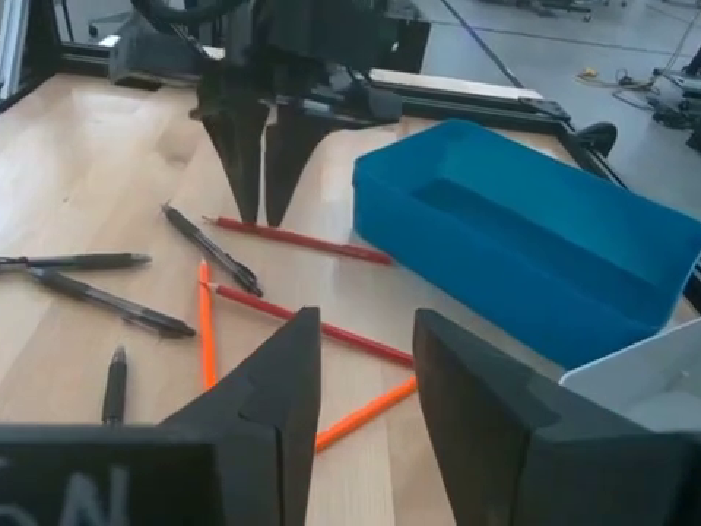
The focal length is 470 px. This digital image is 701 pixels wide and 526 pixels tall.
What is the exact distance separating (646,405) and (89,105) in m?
0.644

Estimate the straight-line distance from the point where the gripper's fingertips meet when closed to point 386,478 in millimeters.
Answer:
192

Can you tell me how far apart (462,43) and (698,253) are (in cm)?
416.6

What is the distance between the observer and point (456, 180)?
539 millimetres

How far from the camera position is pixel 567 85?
3852 mm

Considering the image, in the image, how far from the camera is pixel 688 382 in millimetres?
352

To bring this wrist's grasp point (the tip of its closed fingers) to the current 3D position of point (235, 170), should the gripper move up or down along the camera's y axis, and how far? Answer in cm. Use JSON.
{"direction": "up", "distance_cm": 7.7}

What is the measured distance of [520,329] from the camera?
36.8cm

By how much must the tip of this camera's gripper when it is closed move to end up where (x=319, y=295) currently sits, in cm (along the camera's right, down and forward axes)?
(-2.8, 0.8, 26.5)

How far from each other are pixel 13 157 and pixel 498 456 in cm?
54.4

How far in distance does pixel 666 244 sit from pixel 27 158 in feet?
2.018

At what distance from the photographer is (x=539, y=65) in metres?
4.143

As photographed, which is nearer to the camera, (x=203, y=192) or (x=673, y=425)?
(x=673, y=425)

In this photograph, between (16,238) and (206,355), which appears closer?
(206,355)

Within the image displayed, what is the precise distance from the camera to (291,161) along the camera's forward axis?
1.006 ft

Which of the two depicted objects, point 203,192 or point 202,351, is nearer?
point 202,351

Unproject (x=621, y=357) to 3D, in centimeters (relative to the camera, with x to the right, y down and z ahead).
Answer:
(14.7, 5.2, 26.9)

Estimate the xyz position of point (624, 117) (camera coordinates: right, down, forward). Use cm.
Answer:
(194.7, -103.9, 350.9)

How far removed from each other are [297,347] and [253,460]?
0.033 meters

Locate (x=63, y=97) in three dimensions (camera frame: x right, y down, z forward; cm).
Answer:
(-36.6, -21.2, 57.4)

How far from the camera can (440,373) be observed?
0.089 meters

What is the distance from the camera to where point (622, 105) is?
3714 millimetres

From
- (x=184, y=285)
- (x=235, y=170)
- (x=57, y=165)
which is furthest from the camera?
(x=57, y=165)

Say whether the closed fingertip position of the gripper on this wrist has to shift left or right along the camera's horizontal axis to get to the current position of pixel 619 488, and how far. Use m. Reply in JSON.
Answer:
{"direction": "right", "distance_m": 0.024}

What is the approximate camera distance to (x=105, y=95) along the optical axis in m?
0.593

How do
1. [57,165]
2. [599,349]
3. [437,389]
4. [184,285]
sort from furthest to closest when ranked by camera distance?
[57,165], [184,285], [599,349], [437,389]

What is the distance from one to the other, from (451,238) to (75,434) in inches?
13.80
